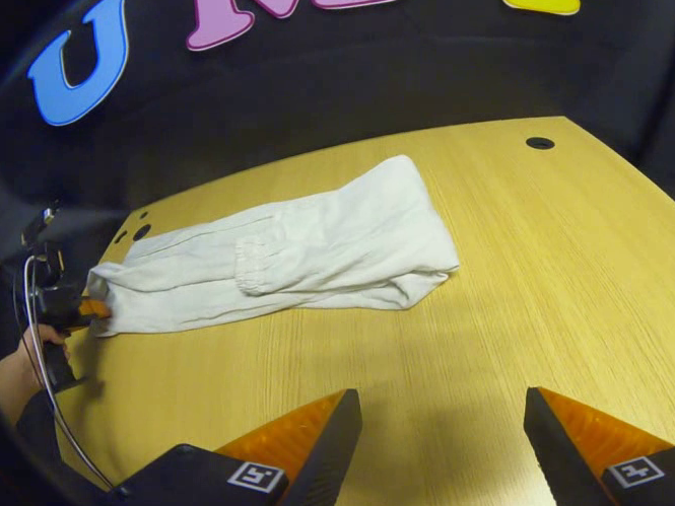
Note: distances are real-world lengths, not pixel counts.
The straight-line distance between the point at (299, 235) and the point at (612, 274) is 37.9 cm.
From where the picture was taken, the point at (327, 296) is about 36.2 cm away.
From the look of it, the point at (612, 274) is 26.0 cm from the camera.
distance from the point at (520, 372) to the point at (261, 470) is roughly 24.6 cm
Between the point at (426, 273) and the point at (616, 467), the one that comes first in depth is the point at (616, 467).
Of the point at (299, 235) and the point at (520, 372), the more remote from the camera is the point at (299, 235).
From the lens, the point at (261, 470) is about 7.6 cm away.
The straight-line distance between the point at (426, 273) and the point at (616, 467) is 29.3 cm.
